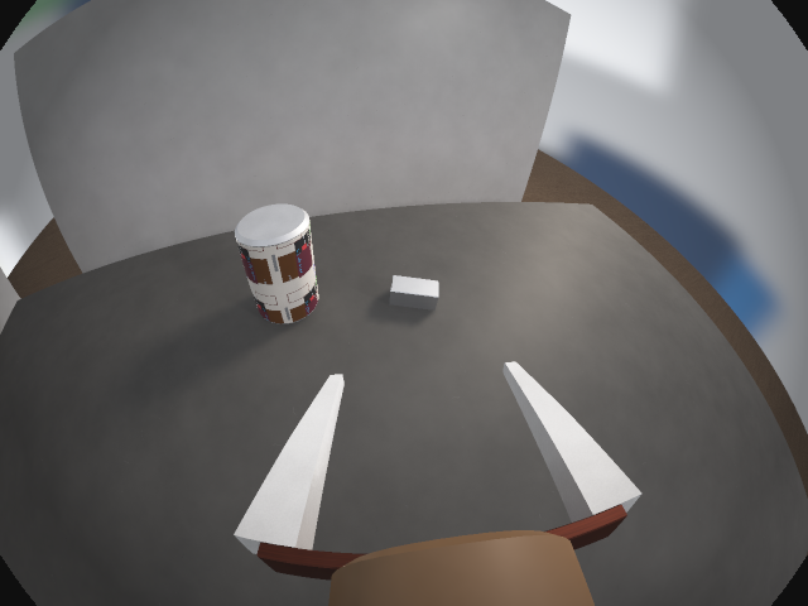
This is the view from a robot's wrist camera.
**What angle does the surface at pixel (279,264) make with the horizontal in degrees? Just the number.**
90

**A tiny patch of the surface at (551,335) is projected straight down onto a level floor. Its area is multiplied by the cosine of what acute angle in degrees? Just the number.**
0

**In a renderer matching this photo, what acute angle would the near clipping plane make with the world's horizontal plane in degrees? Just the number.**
44

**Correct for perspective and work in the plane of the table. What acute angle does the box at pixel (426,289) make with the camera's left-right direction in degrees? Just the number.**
5

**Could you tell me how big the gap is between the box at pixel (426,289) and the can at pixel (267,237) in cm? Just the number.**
8.2

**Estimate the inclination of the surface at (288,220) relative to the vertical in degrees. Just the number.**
90

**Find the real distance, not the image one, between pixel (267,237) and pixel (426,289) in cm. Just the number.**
17.9

